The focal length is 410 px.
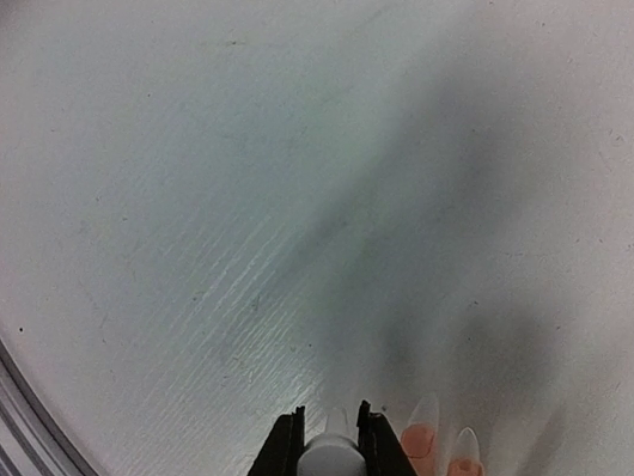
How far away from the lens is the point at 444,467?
137mm

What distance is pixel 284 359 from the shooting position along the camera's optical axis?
155mm

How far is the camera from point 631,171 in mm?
131

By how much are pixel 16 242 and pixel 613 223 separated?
0.29 meters

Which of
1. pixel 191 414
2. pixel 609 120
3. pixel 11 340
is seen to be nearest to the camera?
pixel 609 120

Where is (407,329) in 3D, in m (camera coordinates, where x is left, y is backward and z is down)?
(-0.033, -0.147, 0.034)

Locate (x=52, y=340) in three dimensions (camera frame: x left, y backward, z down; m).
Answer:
(0.137, -0.179, 0.054)

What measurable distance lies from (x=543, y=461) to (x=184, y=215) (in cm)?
18.0

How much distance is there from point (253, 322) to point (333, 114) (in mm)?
88

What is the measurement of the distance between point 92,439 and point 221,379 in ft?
0.29

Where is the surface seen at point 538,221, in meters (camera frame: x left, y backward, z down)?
(-0.083, -0.139, -0.005)

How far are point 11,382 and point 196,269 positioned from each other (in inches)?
5.61

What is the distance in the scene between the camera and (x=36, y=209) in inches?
7.34

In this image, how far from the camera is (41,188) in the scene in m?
0.19

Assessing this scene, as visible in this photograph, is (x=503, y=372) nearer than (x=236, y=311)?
Yes

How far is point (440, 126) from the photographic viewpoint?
149 millimetres

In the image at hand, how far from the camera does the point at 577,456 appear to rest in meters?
0.13

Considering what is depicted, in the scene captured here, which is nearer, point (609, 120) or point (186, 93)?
point (609, 120)

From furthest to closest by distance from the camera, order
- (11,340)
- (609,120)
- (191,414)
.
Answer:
(11,340) > (191,414) > (609,120)

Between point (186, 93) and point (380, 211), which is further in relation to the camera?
point (186, 93)

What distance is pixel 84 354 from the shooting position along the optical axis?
0.17m

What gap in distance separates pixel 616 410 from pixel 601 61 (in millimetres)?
147

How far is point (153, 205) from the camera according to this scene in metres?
0.17
